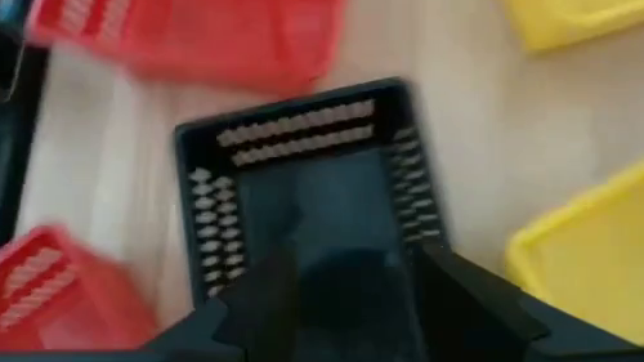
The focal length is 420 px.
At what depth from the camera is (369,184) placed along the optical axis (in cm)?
23.1

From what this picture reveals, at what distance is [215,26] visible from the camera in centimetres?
26.3

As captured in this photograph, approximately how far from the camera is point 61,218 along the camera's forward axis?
0.789 ft

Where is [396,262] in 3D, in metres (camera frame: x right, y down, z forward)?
(0.039, 0.043, 0.220)

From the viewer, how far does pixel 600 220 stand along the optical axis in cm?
21.9

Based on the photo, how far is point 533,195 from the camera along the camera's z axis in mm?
225

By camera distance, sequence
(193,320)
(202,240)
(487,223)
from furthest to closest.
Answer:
(487,223), (202,240), (193,320)

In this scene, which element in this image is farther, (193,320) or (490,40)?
(490,40)

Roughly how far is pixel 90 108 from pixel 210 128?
12.0cm

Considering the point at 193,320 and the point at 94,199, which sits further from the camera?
the point at 94,199

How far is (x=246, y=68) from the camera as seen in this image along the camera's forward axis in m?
0.213

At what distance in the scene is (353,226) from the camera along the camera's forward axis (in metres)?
0.226

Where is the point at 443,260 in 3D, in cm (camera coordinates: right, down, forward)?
(2.6, 1.7, 8.9)

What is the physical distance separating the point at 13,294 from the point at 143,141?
103 mm

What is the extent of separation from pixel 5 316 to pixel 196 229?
0.112 m

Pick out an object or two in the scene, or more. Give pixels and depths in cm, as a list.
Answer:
- black basket (307, 202): 23.0 cm

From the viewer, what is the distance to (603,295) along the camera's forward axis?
210 millimetres

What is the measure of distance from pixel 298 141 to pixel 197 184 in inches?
2.16
